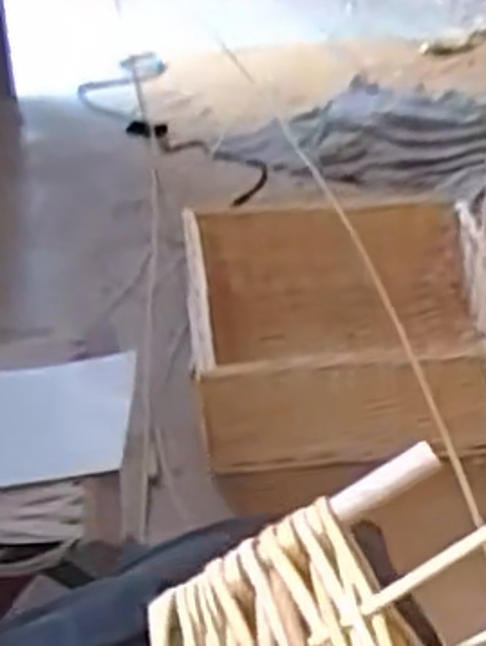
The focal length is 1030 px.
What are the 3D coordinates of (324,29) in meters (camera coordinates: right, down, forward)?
(0.212, -0.760, 2.680)

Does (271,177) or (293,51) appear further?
(293,51)

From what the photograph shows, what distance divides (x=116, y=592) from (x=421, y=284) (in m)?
1.149

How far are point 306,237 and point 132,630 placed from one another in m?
1.115

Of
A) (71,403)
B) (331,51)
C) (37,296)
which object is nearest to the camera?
(71,403)

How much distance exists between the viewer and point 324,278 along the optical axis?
1.603m

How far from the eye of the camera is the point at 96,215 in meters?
1.698

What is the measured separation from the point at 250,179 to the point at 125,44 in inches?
42.19

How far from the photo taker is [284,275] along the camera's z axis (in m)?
1.540

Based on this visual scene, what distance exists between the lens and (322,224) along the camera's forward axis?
5.085 ft

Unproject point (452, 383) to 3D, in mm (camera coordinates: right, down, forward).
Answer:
(252, 73, 1224)

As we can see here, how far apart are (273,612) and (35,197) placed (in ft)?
4.563

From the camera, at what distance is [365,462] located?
1256 mm

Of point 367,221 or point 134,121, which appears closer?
point 367,221

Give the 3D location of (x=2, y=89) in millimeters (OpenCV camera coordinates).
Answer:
(-444, -436, 1999)

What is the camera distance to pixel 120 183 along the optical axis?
177.4 cm

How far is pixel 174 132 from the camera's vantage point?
2047 mm

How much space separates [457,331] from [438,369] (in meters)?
0.274

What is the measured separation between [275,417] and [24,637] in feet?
2.418

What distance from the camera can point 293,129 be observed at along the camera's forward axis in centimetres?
195.2

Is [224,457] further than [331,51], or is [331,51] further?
[331,51]

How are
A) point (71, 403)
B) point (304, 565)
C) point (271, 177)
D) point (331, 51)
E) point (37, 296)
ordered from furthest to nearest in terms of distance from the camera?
1. point (331, 51)
2. point (271, 177)
3. point (37, 296)
4. point (71, 403)
5. point (304, 565)

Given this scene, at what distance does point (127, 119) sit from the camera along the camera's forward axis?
2.014m
